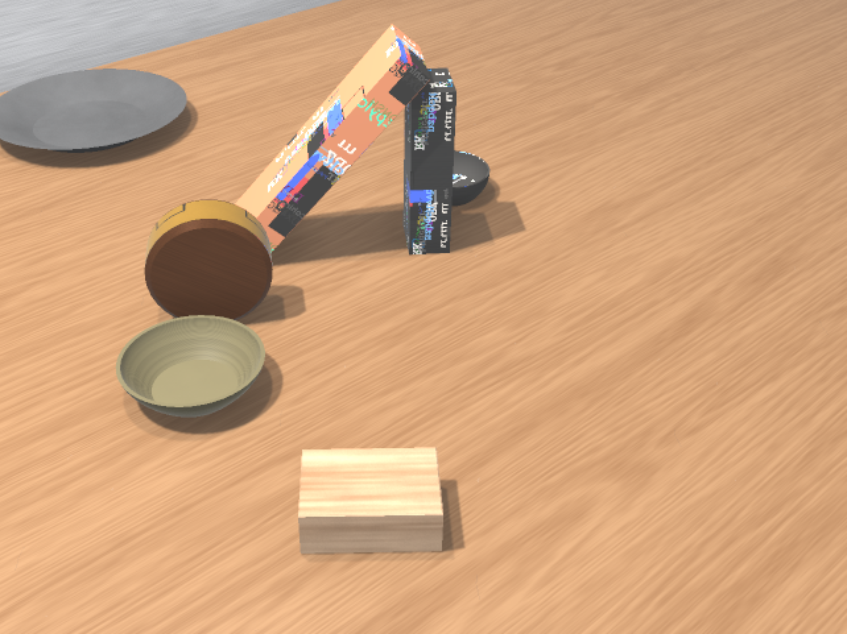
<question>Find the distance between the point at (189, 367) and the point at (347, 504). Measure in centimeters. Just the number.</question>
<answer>18.3</answer>
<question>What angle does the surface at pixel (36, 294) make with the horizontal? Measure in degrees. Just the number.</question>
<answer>0</answer>
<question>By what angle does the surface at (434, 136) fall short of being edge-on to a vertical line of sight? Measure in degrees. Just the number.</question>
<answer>0</answer>
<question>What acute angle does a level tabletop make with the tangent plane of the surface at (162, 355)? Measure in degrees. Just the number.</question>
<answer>48</answer>
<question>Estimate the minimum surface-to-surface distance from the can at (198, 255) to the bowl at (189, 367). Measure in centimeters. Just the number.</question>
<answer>1.7</answer>
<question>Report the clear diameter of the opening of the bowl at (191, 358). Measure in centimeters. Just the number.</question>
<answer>8.7</answer>
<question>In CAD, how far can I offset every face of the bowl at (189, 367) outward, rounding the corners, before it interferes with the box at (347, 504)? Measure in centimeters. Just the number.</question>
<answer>6.8</answer>
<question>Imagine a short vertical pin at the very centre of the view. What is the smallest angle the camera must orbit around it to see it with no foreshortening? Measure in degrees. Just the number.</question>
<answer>36</answer>
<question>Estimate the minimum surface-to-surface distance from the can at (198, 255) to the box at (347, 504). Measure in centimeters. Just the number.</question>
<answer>15.9</answer>
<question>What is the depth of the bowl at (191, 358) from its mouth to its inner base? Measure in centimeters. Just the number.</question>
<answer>2.2</answer>
